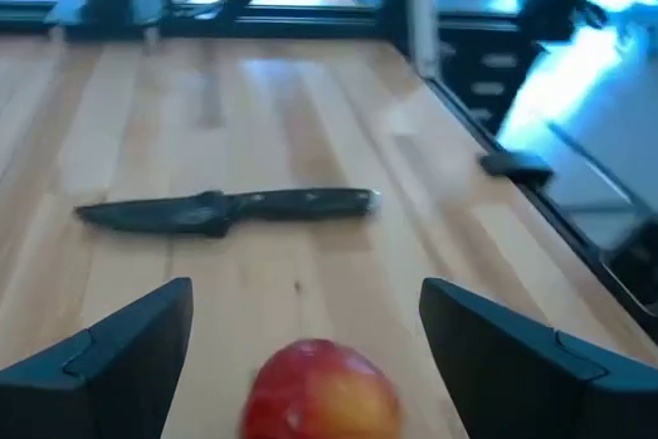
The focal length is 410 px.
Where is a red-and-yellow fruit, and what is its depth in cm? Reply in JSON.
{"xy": [325, 396], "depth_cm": 13.8}
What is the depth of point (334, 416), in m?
0.135
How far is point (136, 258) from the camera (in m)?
0.249
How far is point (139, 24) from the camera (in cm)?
47.9
